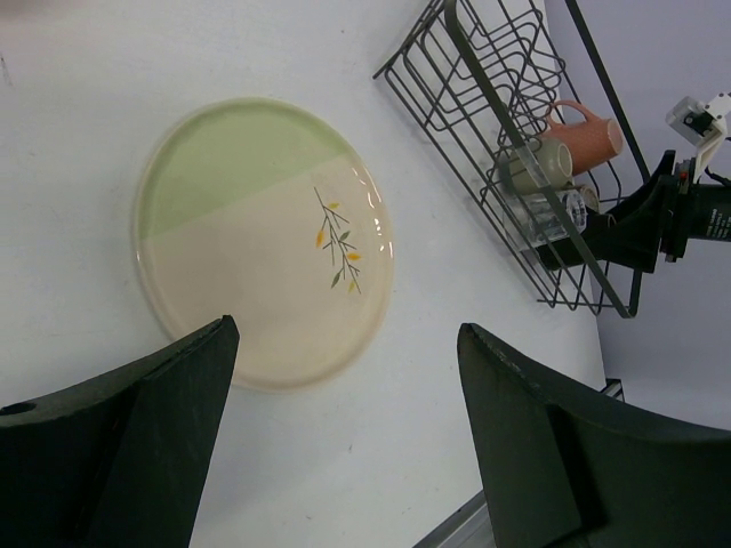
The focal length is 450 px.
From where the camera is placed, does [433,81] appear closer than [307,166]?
No

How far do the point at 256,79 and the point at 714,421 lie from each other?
79.7 centimetres

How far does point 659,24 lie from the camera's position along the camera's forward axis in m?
0.65

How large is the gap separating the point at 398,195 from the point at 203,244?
199 mm

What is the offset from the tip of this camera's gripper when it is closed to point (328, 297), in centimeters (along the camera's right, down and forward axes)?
(-2.2, -0.2, 20.3)

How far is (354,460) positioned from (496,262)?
292mm

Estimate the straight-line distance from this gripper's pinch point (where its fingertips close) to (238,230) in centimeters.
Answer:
18.5

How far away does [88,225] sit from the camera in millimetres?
247

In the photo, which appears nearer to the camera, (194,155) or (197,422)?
(197,422)

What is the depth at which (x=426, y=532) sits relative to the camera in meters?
0.41

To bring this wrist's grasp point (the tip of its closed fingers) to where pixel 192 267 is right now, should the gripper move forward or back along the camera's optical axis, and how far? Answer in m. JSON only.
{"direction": "forward", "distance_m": 0.135}

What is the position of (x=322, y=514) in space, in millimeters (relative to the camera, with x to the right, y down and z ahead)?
(-31, 177, 331)

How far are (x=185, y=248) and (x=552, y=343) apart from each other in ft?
1.66

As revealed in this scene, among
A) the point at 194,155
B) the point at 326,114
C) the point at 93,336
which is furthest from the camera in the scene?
the point at 326,114

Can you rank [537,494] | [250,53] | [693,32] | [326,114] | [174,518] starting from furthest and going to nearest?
1. [693,32]
2. [326,114]
3. [250,53]
4. [174,518]
5. [537,494]

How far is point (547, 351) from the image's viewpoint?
60.0 cm

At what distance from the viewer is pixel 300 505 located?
0.32m

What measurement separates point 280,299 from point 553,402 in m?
0.26

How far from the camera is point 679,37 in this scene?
637mm

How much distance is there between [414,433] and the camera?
40.7cm

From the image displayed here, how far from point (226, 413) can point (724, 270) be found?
2.309 feet

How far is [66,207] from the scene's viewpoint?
241 millimetres

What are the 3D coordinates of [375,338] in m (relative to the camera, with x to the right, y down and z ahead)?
(0.010, 0.053, 0.386)

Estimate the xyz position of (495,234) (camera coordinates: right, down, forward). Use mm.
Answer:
(158, -51, 538)

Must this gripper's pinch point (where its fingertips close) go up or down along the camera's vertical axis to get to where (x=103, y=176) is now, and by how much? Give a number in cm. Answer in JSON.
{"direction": "up", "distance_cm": 7.5}

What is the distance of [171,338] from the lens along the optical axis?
0.889ft
